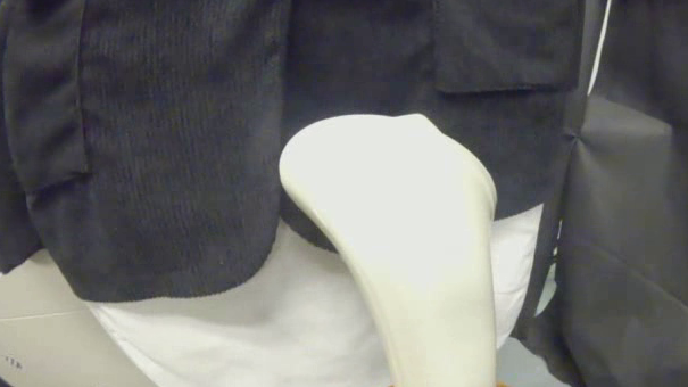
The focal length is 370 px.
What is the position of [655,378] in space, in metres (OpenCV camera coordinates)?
(0.648, 0.456, 0.473)

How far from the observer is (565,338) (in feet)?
2.640

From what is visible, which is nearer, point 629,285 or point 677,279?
point 677,279

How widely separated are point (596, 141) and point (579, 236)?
27.2 cm

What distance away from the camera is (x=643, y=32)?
429 mm

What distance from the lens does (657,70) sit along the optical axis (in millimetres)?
438

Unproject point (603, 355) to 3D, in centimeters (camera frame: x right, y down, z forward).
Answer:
(62.6, 46.3, 65.7)

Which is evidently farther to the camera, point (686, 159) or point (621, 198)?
point (621, 198)

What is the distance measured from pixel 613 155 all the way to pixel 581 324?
1.713 feet

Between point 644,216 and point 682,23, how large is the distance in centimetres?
45.2

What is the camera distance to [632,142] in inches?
21.37

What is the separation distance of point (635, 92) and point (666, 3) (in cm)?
23.4

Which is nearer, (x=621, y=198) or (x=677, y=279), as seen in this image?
(x=677, y=279)

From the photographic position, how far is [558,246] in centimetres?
80.6

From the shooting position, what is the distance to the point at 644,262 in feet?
1.778

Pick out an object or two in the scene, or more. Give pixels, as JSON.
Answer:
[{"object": "shirt", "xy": [263, 339]}, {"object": "jacket", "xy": [172, 89]}, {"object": "steamer", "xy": [411, 282]}]

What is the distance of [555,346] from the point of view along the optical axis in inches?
33.24

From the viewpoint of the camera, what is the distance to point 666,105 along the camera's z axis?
441 mm
